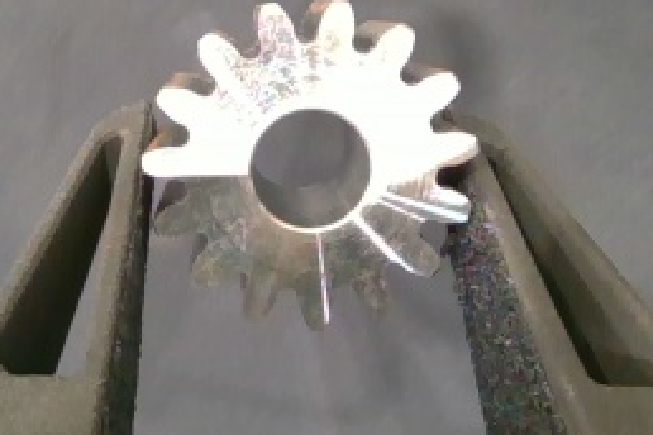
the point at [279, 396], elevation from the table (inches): 0.0
